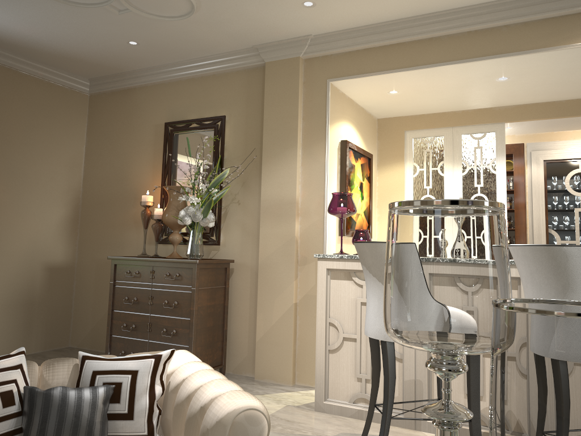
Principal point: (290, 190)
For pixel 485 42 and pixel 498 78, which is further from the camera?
pixel 498 78

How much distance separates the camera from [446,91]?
3.65 m

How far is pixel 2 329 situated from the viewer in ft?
12.7

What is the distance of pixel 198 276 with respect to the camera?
3.31 metres

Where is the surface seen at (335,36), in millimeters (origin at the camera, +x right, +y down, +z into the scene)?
(312, -1067, 3474)

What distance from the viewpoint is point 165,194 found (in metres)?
4.03

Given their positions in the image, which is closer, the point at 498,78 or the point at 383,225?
the point at 498,78

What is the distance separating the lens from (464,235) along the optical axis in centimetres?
93

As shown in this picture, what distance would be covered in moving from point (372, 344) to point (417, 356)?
47 centimetres

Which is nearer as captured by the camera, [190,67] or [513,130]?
[190,67]

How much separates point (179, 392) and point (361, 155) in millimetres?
2836

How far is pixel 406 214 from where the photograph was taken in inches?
38.7

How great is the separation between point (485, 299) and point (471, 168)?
3.35 m

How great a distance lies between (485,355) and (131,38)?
3069 millimetres

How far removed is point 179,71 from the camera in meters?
4.11

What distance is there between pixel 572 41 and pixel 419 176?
1663 millimetres

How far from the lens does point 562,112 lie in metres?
3.78

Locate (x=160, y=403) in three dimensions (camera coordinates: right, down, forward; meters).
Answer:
(-0.39, 0.64, 1.50)

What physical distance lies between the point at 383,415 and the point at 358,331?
28.6 inches

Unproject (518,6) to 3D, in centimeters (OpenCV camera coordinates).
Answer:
(134, -108, 294)

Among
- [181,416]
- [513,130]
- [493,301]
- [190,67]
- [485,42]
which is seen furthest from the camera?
[513,130]

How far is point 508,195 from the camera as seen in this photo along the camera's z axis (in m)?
5.45

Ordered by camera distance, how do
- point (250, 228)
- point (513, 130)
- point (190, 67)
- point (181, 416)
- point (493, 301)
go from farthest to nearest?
1. point (513, 130)
2. point (190, 67)
3. point (250, 228)
4. point (181, 416)
5. point (493, 301)
